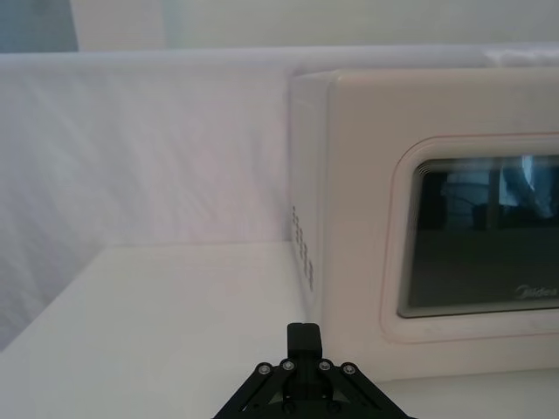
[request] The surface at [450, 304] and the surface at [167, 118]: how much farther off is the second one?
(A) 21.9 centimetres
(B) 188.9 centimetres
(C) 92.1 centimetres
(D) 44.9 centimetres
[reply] (A) 21.9 centimetres
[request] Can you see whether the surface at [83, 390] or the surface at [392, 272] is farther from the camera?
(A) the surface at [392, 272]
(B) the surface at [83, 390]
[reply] (B) the surface at [83, 390]
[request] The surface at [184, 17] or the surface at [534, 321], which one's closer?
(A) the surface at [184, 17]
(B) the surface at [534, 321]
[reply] (B) the surface at [534, 321]
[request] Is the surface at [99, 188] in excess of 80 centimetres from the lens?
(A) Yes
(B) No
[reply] (B) No
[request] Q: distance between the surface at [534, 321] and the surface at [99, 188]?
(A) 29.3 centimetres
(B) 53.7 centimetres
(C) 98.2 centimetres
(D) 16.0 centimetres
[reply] (B) 53.7 centimetres
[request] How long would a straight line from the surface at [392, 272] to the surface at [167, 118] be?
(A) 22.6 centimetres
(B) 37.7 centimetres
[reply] (B) 37.7 centimetres
